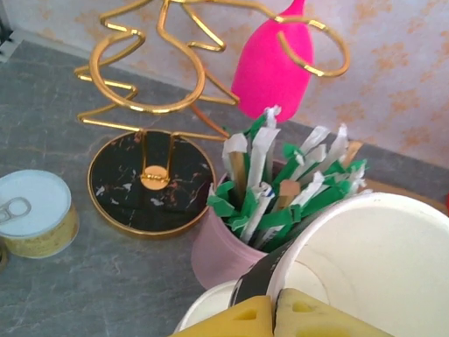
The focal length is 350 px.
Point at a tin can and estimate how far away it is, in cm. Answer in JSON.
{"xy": [39, 224], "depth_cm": 33.2}
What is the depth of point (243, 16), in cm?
48.2
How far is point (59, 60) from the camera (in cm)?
50.6
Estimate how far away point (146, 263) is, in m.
0.405
